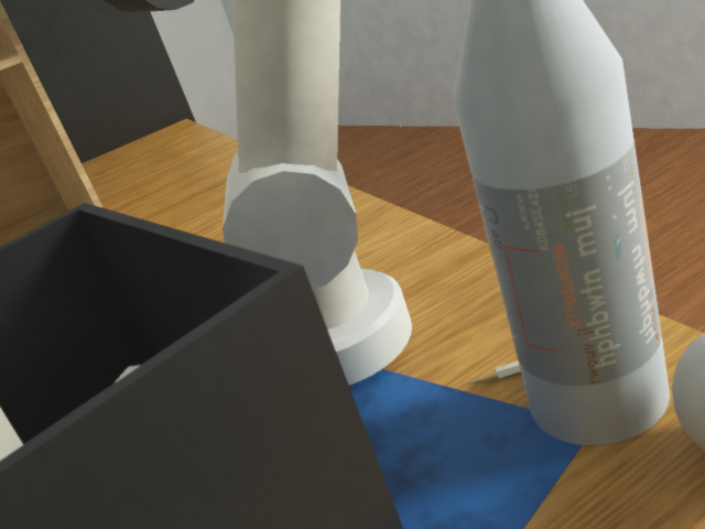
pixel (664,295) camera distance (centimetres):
189.4
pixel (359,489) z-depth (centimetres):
33.9
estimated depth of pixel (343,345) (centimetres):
50.2
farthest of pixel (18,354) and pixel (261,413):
pixel (18,354)
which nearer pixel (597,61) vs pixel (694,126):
pixel (597,61)
